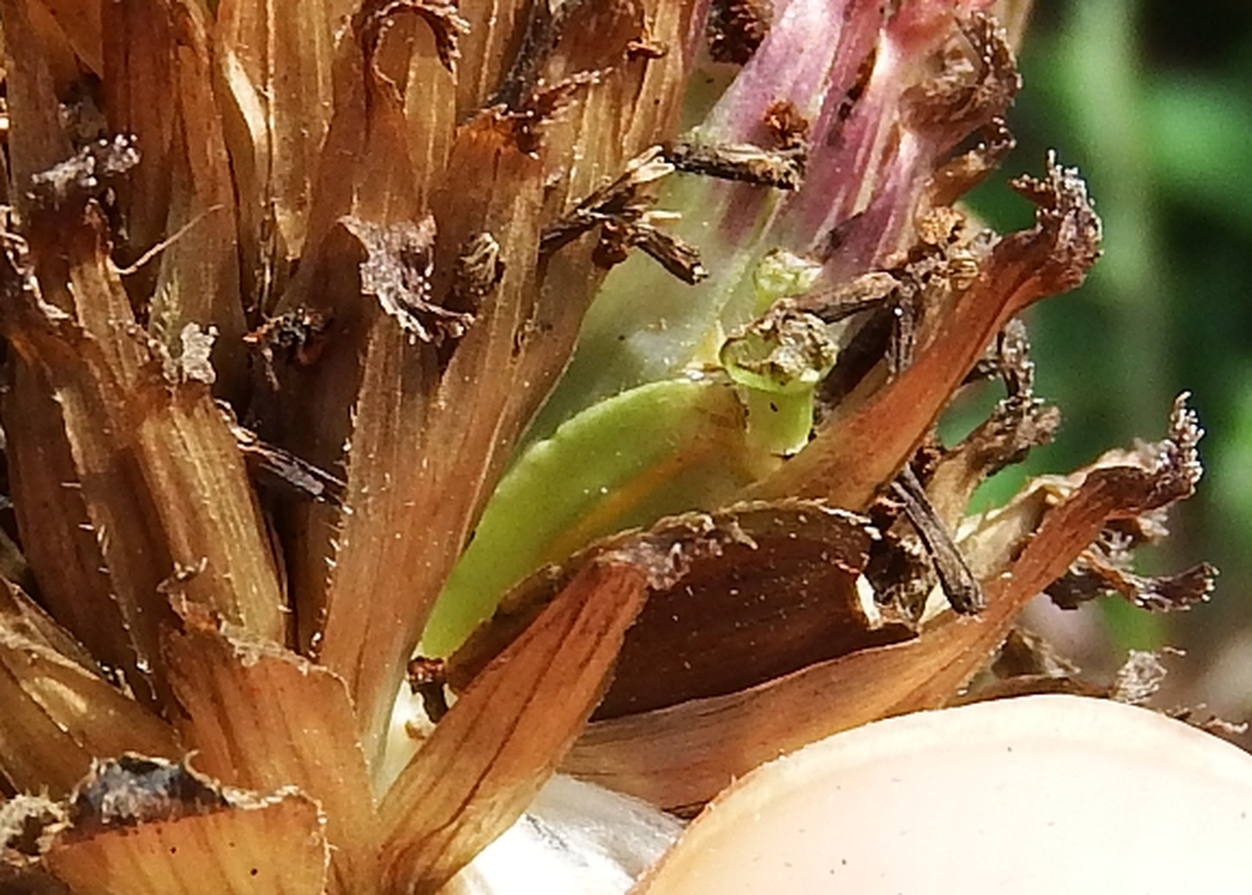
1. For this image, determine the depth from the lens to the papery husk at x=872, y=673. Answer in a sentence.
The papery husk at x=872, y=673 lies at roughly 4.6 cm from the camera.
